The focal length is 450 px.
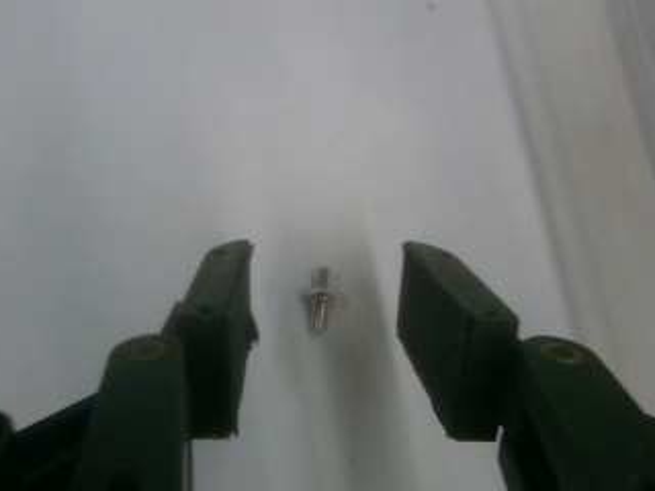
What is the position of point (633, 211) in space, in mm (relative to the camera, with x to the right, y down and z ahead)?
(88, -10, 137)

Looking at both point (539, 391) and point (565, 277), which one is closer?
point (539, 391)

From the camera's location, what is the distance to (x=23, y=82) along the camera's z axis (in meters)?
0.123

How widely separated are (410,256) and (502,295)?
2.01 inches

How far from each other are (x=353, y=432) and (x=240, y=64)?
11.1cm

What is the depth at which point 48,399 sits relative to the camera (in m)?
0.116

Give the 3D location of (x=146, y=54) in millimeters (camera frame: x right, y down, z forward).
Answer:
(-54, -57, 128)

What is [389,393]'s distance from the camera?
0.126 meters

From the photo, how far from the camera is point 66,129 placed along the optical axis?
123 mm

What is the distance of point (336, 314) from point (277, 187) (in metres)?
0.040

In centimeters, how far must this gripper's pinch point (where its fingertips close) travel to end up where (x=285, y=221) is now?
2.2

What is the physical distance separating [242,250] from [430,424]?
0.245 feet

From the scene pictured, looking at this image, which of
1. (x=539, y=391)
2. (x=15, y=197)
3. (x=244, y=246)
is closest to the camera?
(x=539, y=391)

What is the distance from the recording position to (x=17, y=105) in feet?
0.402

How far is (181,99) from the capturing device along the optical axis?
0.128m

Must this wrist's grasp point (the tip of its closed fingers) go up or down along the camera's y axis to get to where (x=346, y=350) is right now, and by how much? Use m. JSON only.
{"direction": "down", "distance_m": 0.023}

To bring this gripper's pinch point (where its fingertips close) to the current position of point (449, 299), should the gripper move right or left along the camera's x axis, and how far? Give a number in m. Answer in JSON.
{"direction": "right", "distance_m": 0.023}

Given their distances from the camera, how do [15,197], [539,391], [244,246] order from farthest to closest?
1. [15,197]
2. [244,246]
3. [539,391]

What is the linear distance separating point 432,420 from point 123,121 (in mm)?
123

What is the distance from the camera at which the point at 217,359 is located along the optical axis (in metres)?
0.071

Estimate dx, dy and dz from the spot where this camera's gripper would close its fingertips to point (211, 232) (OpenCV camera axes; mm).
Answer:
(-31, -10, 12)

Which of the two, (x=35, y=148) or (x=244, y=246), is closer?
(x=244, y=246)

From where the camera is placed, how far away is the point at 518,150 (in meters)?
0.136

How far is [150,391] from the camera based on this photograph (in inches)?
2.29

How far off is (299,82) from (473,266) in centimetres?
7.4

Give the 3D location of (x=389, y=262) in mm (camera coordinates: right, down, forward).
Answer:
(17, 5, 129)
